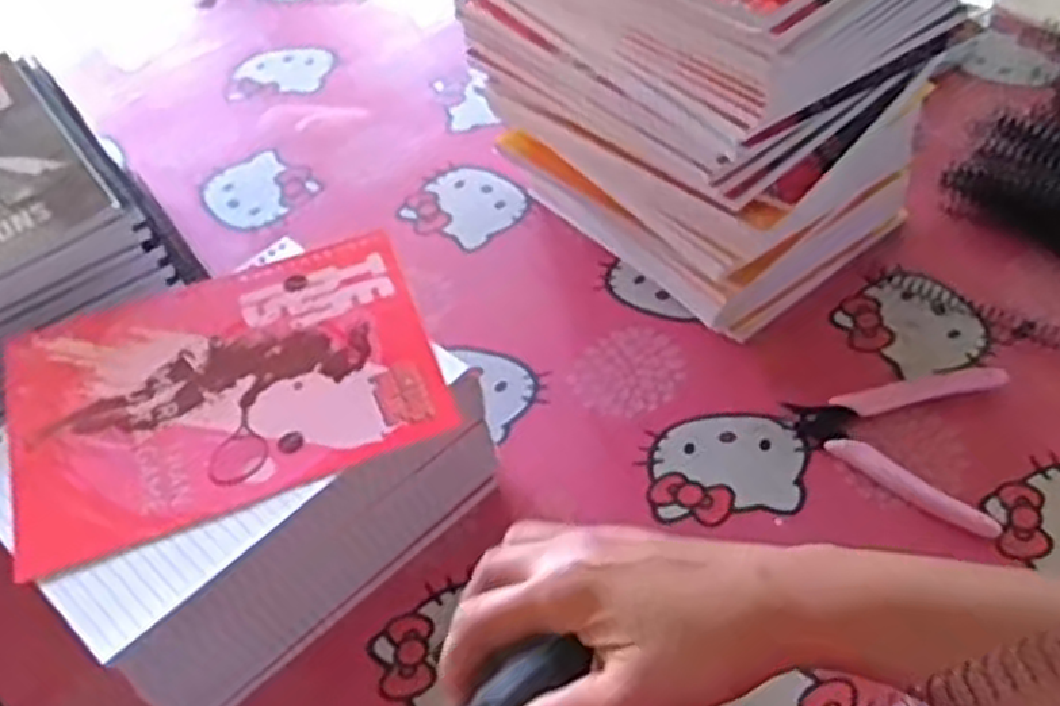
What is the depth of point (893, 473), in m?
0.538
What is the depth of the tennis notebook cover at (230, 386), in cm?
48.8
